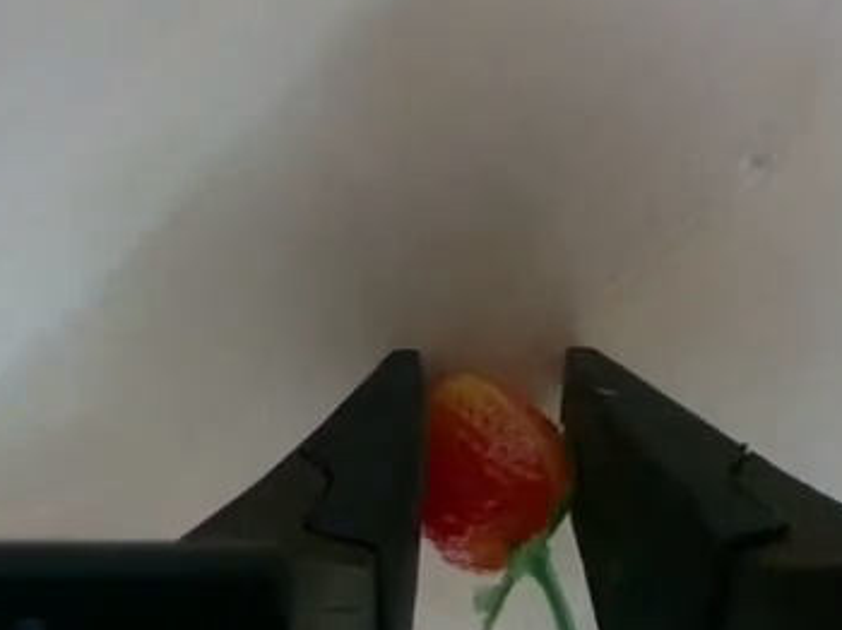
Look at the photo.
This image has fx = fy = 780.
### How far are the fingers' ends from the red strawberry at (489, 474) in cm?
2.2

